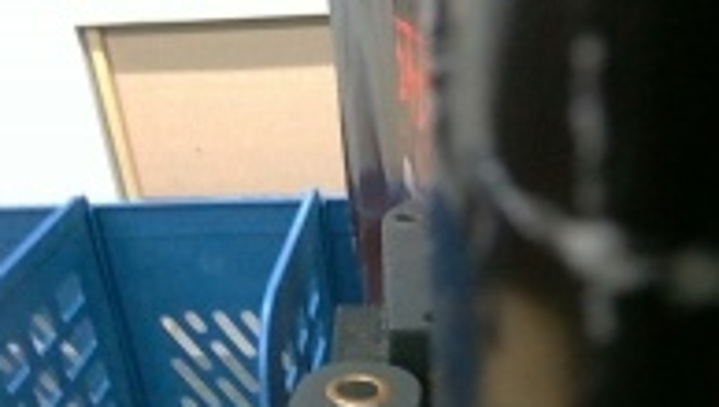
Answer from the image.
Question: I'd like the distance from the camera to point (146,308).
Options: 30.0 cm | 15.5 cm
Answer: 30.0 cm

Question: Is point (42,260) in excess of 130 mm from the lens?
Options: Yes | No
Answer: Yes

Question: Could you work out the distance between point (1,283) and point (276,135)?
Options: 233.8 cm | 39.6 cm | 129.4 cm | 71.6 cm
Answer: 129.4 cm

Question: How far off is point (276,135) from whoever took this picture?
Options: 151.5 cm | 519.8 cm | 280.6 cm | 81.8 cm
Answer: 151.5 cm

